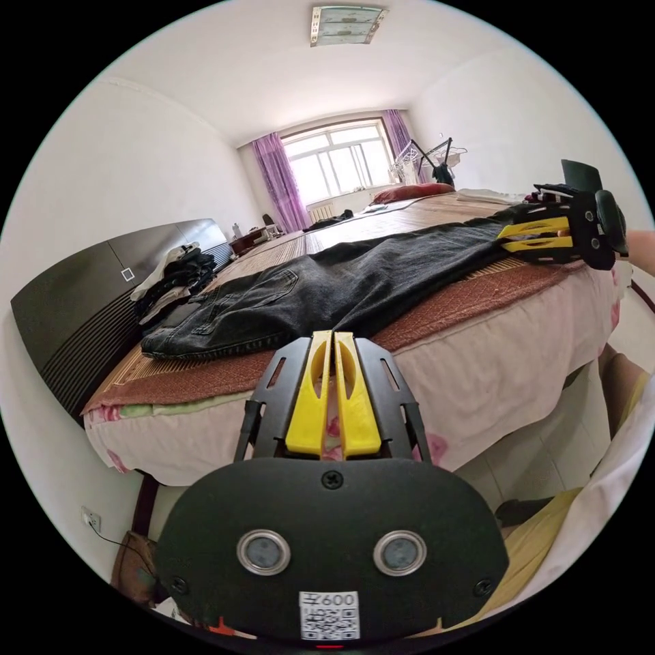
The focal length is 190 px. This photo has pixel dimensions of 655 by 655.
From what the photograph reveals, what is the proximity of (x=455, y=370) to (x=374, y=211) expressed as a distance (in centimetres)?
222.7

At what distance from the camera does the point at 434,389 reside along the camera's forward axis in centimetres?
21.0

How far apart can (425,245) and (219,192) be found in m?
4.294

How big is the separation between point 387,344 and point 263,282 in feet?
1.323

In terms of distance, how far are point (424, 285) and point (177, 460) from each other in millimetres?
578

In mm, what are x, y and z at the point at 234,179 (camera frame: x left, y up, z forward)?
(2366, 3798, 3500)

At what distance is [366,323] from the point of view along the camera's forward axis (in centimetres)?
27.5

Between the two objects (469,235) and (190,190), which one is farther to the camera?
(190,190)

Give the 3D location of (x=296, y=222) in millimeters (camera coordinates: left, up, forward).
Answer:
(990, 3242, 5089)

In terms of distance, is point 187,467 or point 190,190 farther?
point 190,190

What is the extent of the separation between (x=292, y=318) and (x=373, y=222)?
3.849 ft

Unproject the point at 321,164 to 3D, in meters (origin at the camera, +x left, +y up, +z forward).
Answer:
(0.264, 4.874, 4.302)

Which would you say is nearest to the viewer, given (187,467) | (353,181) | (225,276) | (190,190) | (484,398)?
(484,398)

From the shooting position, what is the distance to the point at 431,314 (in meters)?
0.255

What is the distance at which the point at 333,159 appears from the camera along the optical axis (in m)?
4.244

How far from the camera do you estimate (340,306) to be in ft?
1.050

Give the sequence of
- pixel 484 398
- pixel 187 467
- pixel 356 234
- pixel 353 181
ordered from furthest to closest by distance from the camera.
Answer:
pixel 353 181 > pixel 356 234 > pixel 187 467 > pixel 484 398

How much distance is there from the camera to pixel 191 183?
204.0 cm

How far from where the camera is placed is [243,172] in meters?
3.992

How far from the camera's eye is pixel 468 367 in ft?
0.686

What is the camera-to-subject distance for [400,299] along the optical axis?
0.922ft

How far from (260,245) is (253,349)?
3002 millimetres
